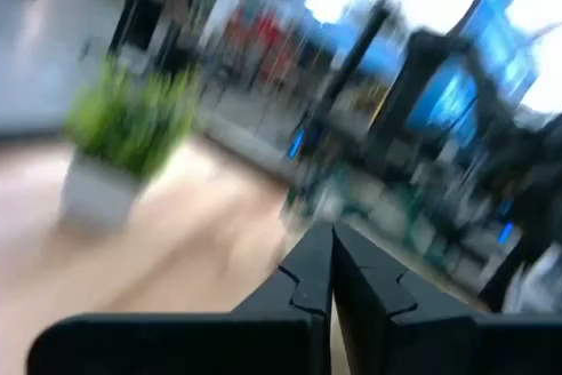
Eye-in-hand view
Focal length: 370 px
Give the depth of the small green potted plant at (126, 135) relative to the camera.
33.2 centimeters
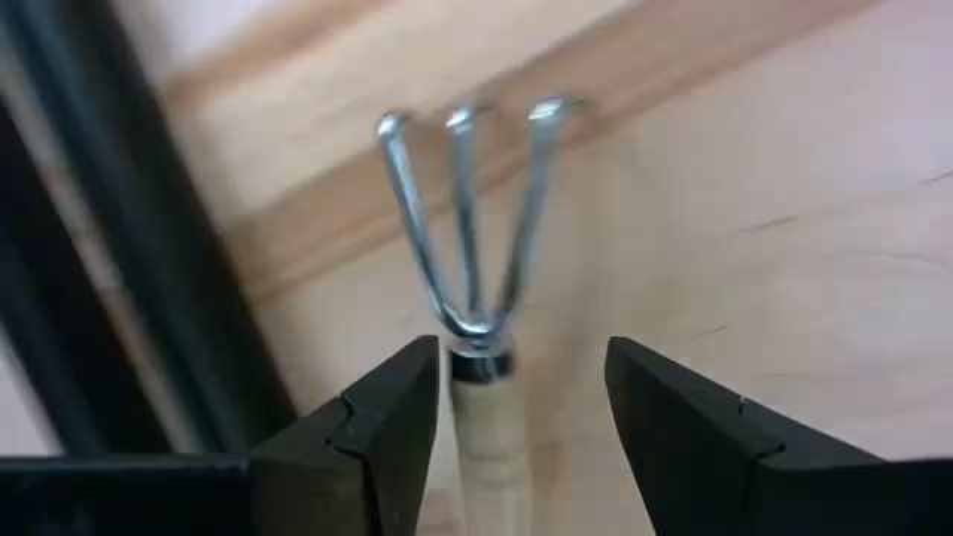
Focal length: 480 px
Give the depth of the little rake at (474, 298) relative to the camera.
13.8 centimeters
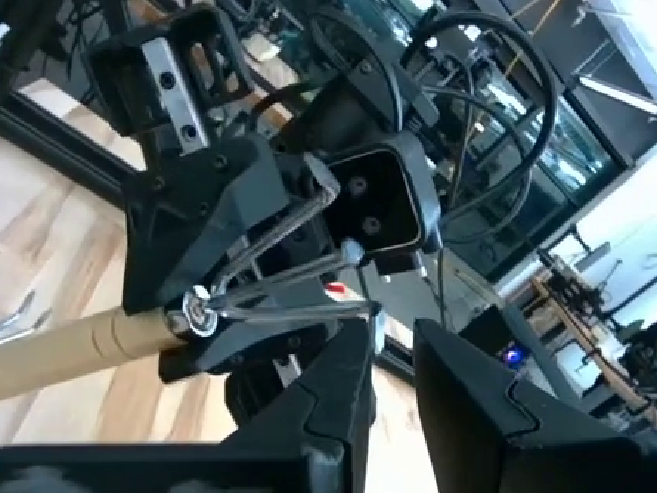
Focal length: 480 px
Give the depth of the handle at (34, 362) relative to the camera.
16.3 centimeters
